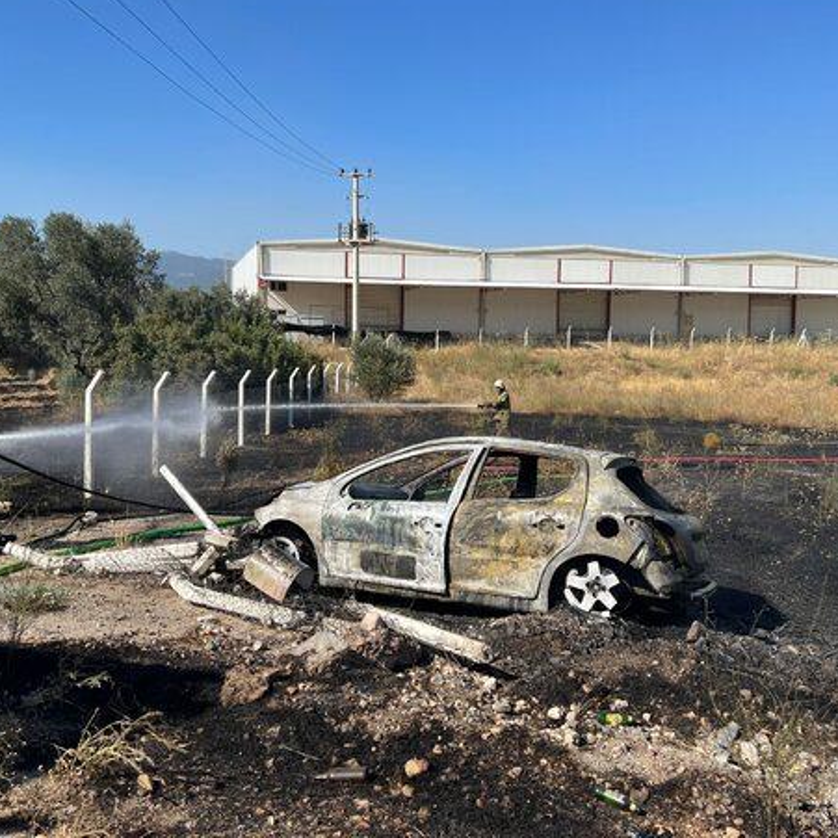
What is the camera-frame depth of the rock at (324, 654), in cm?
538.7
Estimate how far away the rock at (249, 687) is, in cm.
492.2
